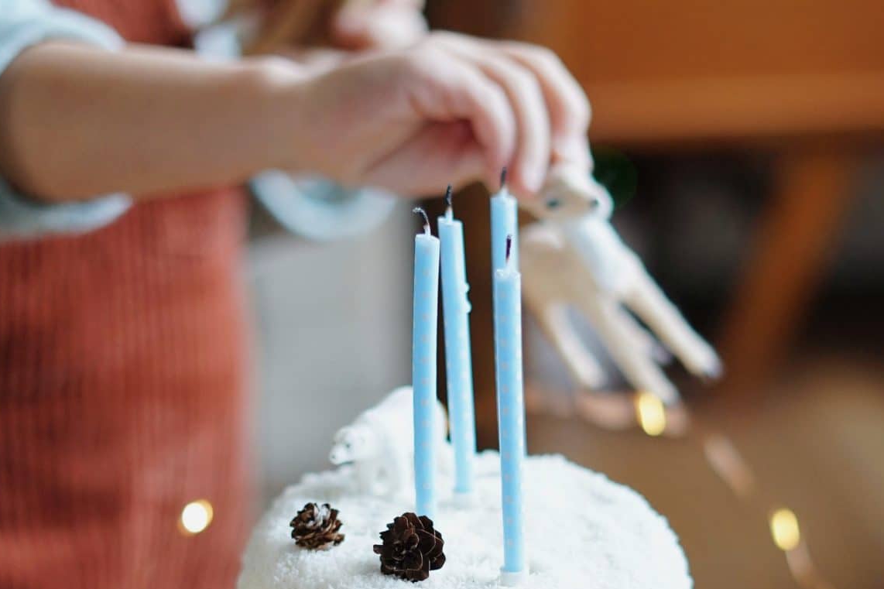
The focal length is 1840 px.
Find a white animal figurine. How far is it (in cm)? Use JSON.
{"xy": [601, 289], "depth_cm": 60.9}
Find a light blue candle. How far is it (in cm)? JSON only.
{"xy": [510, 408], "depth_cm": 52.4}
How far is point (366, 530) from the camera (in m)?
0.56
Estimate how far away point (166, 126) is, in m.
0.58
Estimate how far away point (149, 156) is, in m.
0.59
